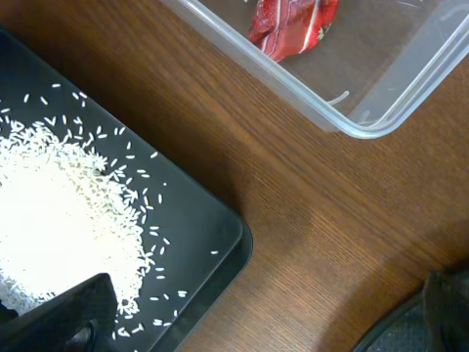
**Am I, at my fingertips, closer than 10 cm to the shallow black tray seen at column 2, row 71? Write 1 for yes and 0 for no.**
0

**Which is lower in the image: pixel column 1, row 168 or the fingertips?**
the fingertips

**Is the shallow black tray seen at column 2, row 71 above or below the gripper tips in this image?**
above

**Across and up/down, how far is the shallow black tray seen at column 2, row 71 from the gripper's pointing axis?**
20.2 cm to the left and 3.9 cm up

